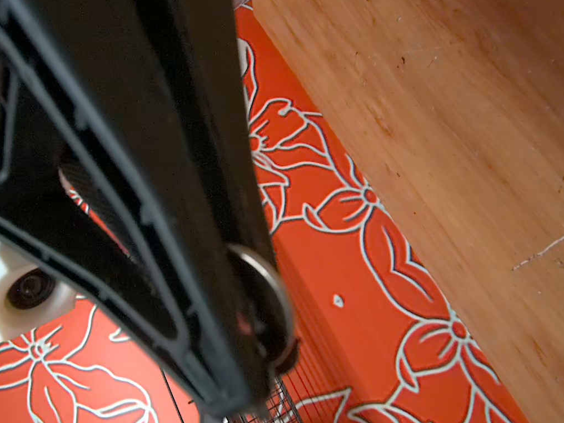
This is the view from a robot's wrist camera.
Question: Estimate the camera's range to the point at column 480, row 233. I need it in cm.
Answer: 45.2 centimeters.

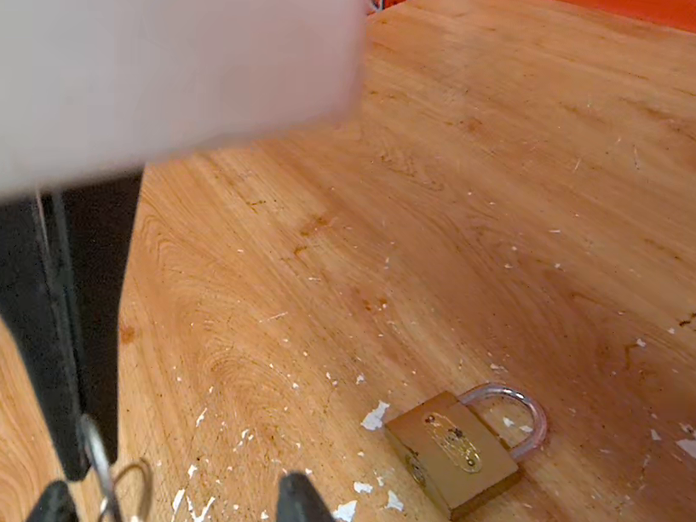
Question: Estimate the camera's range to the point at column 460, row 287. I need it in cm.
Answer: 41.9 centimeters.

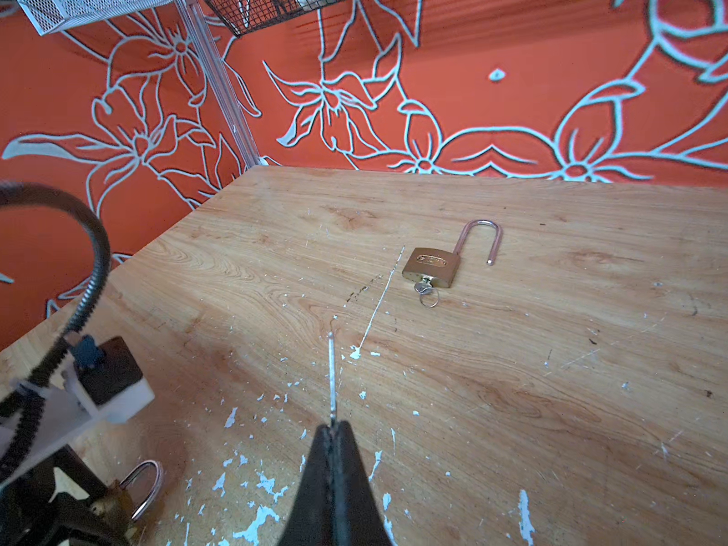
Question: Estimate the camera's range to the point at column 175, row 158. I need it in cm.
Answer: 68.3 centimeters.

